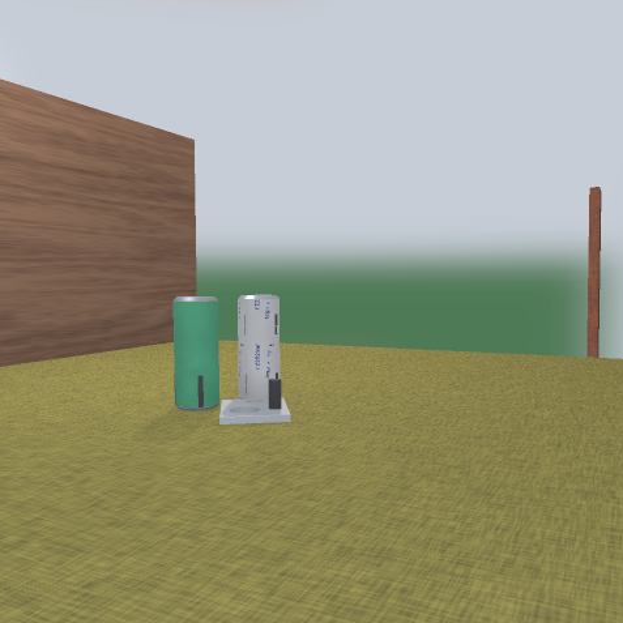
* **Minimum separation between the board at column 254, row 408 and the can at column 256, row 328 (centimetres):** 1.1
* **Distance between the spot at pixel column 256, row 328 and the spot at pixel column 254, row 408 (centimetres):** 10.7
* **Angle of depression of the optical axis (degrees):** 3
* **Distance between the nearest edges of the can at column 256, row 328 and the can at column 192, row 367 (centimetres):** 3.2
